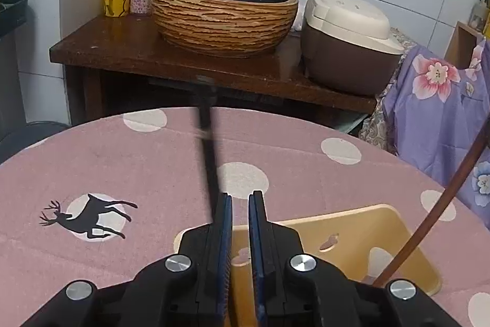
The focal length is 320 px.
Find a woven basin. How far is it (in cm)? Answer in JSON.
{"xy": [203, 13], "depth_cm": 64.7}
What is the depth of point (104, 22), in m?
0.84
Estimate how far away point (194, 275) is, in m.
0.08
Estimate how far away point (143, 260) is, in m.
0.29
